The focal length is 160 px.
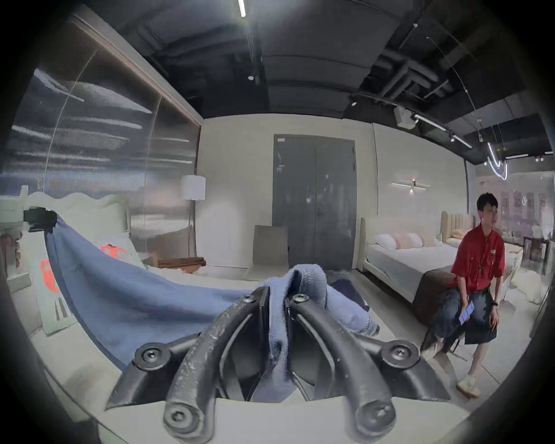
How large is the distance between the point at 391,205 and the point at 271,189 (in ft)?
7.226

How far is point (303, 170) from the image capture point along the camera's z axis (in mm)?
2581

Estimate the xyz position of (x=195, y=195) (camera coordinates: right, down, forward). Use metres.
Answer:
(-1.046, -0.347, 1.927)

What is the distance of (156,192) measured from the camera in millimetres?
1663

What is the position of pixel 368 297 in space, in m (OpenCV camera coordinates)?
(1.112, 0.922, 1.681)

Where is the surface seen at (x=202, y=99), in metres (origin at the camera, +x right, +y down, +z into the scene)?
(-1.520, -2.493, 2.500)

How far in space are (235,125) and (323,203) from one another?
2051 mm

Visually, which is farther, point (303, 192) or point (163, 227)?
point (303, 192)

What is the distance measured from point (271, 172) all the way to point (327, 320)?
2665mm

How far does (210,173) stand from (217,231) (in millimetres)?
1014

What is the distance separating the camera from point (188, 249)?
238.6 cm

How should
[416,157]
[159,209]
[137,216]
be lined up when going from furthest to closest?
[416,157] → [159,209] → [137,216]

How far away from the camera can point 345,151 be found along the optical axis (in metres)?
2.541

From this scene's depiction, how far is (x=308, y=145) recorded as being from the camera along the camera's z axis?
8.359ft

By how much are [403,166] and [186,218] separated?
4066 mm

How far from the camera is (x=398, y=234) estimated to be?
7.056ft

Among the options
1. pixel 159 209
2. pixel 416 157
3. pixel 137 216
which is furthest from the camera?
pixel 416 157

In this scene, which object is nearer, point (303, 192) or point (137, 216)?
point (137, 216)

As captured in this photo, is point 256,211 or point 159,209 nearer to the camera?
point 159,209

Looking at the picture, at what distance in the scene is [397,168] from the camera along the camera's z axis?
249.6 cm

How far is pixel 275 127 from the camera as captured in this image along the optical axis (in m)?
2.532

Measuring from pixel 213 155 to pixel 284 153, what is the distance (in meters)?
1.228

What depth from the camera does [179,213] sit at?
220.9cm
